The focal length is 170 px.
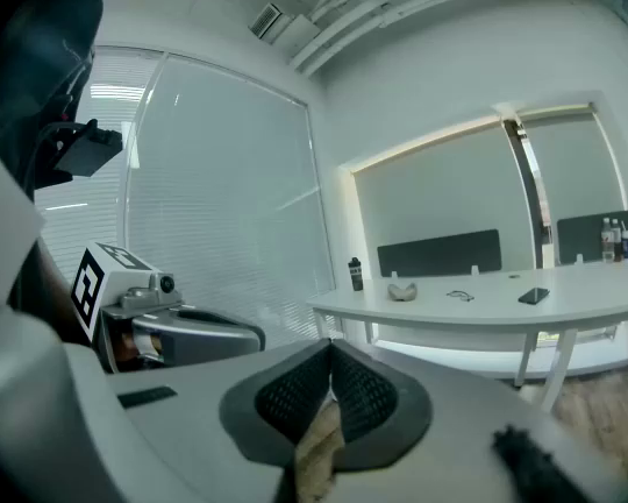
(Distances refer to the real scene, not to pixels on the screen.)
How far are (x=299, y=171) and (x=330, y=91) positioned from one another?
1212mm

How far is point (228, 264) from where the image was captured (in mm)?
869

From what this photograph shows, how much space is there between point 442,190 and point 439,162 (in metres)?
0.218

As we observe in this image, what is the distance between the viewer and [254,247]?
3.182 feet

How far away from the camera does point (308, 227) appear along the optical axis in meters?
1.233

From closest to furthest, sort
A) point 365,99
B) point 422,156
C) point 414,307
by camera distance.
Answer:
1. point 414,307
2. point 422,156
3. point 365,99

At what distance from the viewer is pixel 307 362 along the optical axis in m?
0.081

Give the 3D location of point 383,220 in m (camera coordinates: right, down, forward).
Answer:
(0.578, -0.260, 1.388)

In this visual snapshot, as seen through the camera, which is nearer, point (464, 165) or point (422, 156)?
point (464, 165)

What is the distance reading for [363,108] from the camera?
1285 mm

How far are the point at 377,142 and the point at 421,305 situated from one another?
1.271 metres

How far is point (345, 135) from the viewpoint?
143.3 centimetres

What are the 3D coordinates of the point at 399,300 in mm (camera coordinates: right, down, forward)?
(393, 232, 741)

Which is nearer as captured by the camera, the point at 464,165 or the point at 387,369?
the point at 387,369

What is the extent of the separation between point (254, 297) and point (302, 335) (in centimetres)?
41.7

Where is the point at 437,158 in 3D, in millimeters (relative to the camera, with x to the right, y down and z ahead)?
(900, -689, 1018)

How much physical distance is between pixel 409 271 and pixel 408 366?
3.934ft

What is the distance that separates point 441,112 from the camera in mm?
845

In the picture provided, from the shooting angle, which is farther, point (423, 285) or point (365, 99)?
point (365, 99)

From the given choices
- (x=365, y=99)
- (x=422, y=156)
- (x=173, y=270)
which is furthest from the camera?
(x=365, y=99)

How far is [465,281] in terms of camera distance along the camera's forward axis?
2.402 ft

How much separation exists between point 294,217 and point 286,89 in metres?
1.211

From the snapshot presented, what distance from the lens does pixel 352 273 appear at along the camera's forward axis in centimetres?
108.4
